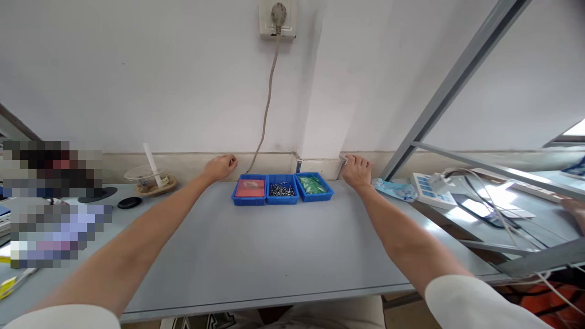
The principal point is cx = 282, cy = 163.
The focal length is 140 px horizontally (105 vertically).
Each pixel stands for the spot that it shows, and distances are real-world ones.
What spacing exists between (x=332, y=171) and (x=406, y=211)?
0.280m

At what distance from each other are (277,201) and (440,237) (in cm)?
44.0

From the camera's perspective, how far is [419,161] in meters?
0.803

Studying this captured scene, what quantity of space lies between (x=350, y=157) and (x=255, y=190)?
0.352 meters

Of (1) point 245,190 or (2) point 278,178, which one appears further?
(2) point 278,178

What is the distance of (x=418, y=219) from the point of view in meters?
0.432

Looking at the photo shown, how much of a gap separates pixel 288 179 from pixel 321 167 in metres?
0.145

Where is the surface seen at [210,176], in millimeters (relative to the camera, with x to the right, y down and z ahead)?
(-216, 53, 432)

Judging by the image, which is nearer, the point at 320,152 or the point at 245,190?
the point at 245,190

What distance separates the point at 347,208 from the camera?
44.0 cm

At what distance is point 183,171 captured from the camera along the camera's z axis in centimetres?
63.3

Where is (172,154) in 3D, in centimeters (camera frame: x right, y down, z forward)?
(-43.5, -4.4, 56.9)

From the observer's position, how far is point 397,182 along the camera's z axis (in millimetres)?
634

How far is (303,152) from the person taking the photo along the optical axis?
1.736 ft

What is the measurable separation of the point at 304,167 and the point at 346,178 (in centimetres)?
16.0

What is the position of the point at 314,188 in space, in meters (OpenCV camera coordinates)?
(0.101, 0.106, 0.455)

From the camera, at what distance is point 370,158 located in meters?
0.668

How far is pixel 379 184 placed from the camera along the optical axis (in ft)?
1.795

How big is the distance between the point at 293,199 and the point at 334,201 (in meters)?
0.142

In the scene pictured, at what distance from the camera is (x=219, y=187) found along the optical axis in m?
0.531

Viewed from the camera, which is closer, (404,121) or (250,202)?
(250,202)
